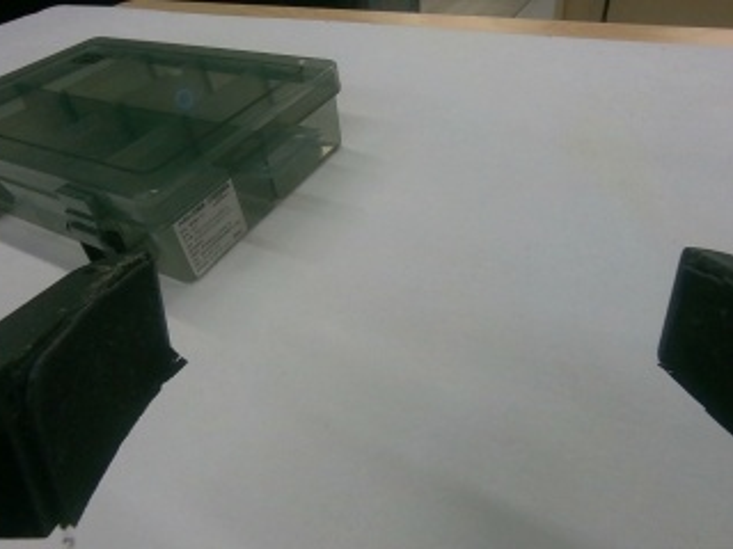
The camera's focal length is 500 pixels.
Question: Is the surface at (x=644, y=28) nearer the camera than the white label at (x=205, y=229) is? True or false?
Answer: False

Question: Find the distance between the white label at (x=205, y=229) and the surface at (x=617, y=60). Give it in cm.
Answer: 29.1 cm

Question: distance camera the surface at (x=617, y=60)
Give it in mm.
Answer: 327 mm

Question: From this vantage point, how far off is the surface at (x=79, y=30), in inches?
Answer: 20.9 in

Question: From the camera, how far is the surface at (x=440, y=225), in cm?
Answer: 22.5 cm

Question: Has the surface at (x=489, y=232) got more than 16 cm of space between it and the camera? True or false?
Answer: True

